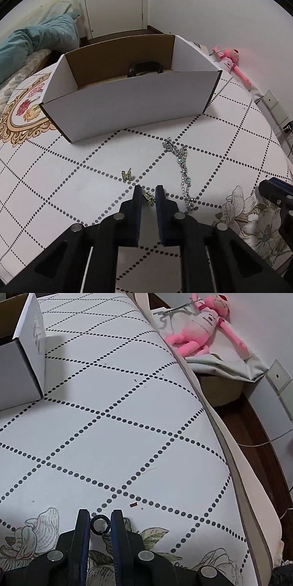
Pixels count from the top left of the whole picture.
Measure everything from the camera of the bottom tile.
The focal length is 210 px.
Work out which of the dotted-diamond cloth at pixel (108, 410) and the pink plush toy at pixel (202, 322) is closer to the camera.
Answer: The dotted-diamond cloth.
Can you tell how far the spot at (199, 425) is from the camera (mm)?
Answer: 175 mm.
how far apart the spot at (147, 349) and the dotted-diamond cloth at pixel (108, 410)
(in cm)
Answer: 10 cm.
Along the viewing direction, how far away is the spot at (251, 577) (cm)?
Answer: 12 cm.
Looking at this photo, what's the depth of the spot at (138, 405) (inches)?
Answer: 7 in.
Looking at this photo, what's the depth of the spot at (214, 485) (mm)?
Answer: 151 mm.
